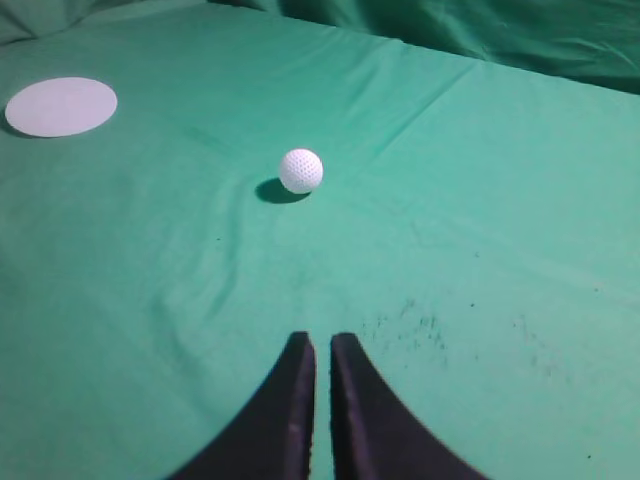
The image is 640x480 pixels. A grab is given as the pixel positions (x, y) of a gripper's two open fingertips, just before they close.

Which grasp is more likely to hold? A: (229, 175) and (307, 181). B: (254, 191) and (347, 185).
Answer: B

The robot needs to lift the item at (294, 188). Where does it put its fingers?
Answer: [[272, 183], [328, 179]]

